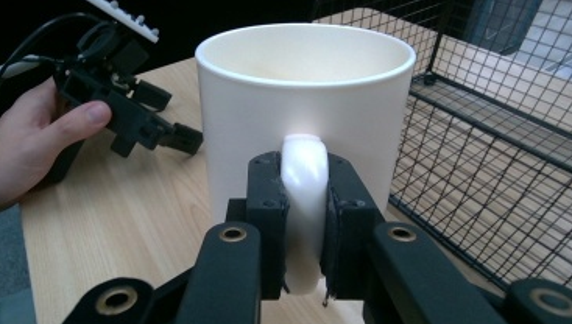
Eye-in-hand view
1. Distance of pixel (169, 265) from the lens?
25 cm from the camera.
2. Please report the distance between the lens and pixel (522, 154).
Roughly 33 cm.
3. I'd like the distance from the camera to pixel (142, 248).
That's 26 cm.
